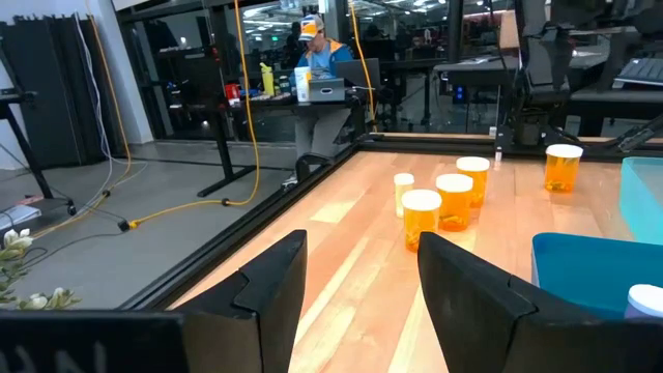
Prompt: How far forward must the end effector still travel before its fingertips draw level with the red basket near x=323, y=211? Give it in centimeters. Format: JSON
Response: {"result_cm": null}

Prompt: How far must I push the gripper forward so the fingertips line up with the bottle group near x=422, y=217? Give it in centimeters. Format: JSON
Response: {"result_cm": 25.2}

